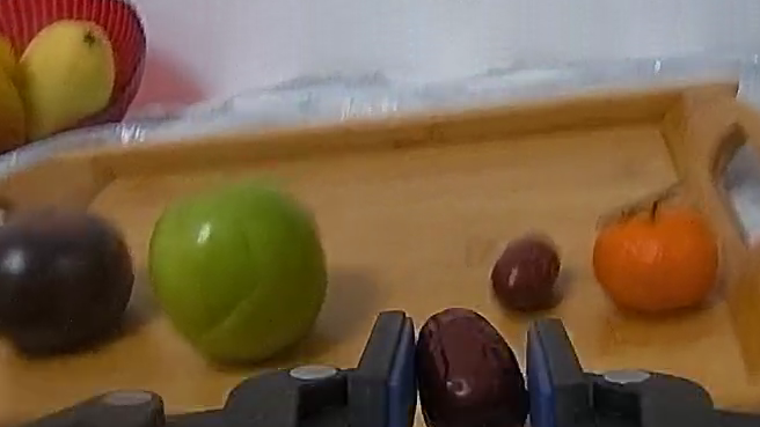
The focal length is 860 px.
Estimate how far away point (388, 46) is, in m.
0.753
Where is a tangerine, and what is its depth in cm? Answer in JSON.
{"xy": [653, 262], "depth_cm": 26.1}
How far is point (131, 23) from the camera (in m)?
0.661
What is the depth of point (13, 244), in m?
0.281
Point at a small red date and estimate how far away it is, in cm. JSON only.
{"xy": [524, 274], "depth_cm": 27.7}
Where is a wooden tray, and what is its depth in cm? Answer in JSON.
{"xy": [365, 149], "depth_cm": 44.8}
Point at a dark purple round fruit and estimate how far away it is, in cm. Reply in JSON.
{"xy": [51, 280], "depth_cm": 27.7}
